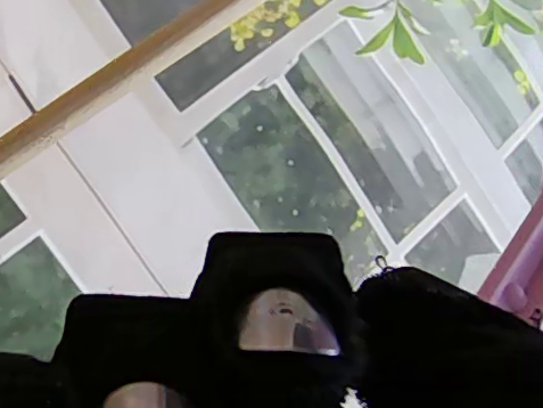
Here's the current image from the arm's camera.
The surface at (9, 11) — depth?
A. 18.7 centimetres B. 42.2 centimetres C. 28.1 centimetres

B

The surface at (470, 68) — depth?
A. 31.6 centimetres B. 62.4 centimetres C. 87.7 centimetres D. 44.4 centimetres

B

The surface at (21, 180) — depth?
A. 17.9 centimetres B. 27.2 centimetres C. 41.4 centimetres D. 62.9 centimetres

C

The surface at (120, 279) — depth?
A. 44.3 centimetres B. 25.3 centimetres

A

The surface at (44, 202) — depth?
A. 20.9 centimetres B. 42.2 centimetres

B

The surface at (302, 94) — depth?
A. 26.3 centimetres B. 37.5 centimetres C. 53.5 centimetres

C

